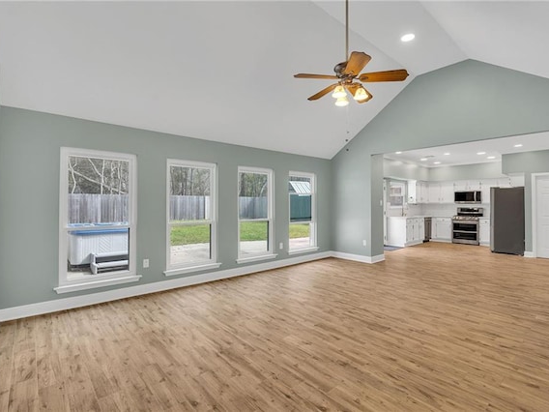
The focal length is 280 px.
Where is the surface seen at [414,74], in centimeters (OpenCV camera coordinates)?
(270, -252, 531)

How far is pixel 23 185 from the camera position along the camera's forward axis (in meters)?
3.48

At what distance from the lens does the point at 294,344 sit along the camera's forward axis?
106 inches

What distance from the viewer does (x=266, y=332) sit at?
2.97 m

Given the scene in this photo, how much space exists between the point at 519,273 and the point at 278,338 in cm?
529

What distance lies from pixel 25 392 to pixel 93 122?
319 cm

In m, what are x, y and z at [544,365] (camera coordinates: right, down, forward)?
(2.24, 1.32, 2.25)

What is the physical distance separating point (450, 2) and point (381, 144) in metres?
3.30

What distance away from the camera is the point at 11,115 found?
11.2 feet

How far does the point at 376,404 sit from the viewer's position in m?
1.84

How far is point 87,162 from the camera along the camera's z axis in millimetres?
4003

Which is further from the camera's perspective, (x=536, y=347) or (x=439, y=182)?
(x=439, y=182)

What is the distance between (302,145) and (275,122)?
1.18 meters

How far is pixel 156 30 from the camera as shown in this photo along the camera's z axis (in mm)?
3045

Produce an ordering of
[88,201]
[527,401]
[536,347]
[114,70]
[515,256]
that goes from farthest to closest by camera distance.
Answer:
[515,256]
[88,201]
[114,70]
[536,347]
[527,401]

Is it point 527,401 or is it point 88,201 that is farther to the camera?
point 88,201

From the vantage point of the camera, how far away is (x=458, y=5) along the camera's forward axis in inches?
113

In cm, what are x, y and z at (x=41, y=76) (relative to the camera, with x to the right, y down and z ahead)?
(-261, -144, 322)

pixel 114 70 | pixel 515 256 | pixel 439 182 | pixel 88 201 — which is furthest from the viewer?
pixel 439 182

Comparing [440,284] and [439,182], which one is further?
[439,182]

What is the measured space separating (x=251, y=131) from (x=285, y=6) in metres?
2.25

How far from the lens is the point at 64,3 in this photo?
260cm

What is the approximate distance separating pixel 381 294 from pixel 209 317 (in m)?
2.52
